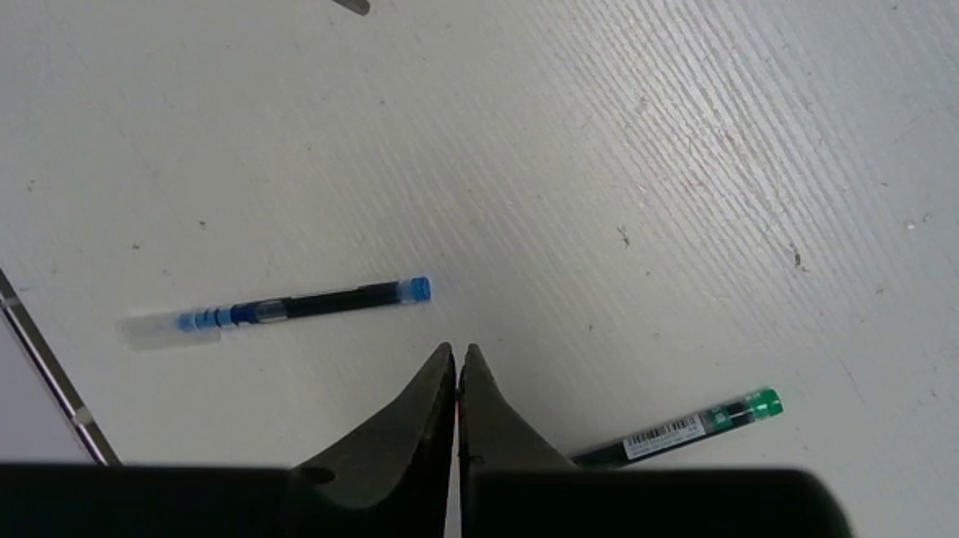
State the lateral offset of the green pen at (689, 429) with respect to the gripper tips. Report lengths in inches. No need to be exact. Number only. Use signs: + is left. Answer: -3
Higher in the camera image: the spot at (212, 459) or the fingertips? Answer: the fingertips
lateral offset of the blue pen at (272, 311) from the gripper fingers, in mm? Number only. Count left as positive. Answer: 83
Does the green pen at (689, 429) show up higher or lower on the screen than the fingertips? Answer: lower
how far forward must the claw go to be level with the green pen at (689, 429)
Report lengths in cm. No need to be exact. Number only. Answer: 3
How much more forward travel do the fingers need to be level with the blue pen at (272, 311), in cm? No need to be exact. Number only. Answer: 8
